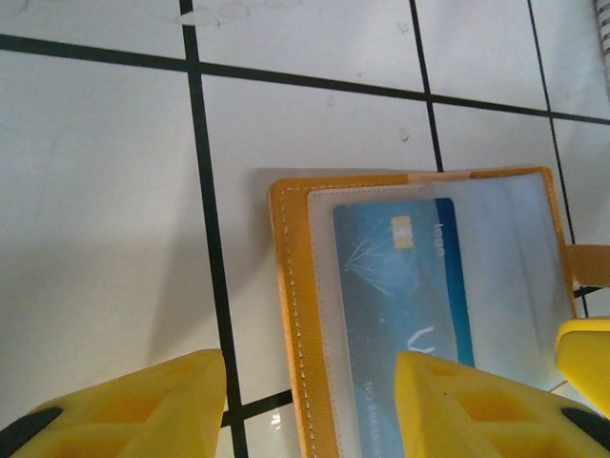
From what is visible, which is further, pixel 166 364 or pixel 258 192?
pixel 258 192

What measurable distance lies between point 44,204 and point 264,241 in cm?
5.7

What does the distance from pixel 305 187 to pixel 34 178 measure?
0.071m

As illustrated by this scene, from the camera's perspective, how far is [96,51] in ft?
0.318

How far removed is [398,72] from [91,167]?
0.119 meters

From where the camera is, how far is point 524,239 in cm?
16.7

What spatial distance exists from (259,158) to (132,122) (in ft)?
0.121

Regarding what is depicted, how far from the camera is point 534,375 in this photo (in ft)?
0.521

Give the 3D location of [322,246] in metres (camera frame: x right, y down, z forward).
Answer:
(0.006, 0.005, 0.118)

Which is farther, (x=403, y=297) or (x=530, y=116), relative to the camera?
(x=530, y=116)

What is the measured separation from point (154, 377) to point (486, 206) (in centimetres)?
13.9

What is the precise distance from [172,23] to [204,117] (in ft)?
0.094

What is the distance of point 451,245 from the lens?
0.464ft

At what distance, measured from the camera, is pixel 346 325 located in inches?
4.62

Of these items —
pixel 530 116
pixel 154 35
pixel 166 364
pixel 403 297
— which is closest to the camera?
pixel 166 364

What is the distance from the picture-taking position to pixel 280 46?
0.126 metres

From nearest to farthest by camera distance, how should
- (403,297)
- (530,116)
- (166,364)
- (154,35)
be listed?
(166,364), (154,35), (403,297), (530,116)

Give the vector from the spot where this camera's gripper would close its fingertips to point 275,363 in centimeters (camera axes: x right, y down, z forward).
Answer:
(-0.9, 0.5, 1.8)

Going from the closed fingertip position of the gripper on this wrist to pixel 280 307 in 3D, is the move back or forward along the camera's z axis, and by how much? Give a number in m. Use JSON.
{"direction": "forward", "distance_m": 0.021}

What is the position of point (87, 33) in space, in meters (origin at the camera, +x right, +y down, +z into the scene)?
(-0.056, -0.051, 0.096)

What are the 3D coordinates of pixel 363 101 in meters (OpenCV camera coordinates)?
(0.023, -0.049, 0.141)

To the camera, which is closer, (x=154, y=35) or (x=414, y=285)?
(x=154, y=35)

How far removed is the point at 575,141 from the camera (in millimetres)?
221

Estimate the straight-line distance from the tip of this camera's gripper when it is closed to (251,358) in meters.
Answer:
0.022

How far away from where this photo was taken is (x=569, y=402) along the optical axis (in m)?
0.065

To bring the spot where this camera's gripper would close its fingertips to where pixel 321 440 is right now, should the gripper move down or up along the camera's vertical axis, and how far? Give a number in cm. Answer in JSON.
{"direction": "down", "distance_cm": 2.7}

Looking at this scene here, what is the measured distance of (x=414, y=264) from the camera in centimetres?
13.1
